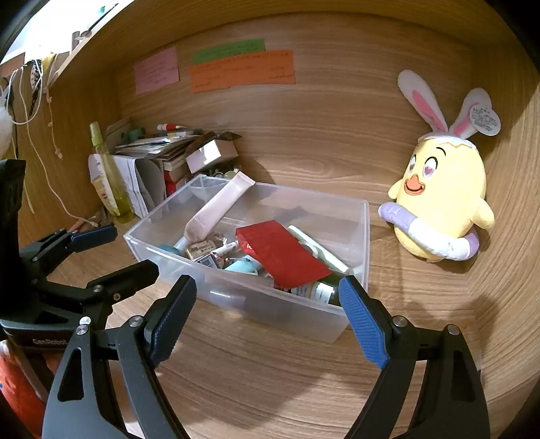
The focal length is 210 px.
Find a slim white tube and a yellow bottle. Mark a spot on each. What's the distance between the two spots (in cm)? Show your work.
Slim white tube: pixel (205, 220), depth ≈ 27.8 cm
Yellow bottle: pixel (109, 188), depth ≈ 31.8 cm
Difference across the image ≈ 23.0 cm
Depth difference = 31.8 − 27.8 = 4.0 cm
Straight-line distance = √(difference across the image² + depth difference²) = √(23.0² + 4.0²) = 23.3 cm
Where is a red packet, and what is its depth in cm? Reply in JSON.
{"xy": [267, 241], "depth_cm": 23.7}
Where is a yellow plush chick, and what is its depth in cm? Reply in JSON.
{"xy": [439, 194], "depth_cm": 17.8}
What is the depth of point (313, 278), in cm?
18.0
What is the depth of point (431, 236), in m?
0.177
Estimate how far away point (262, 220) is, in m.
0.322
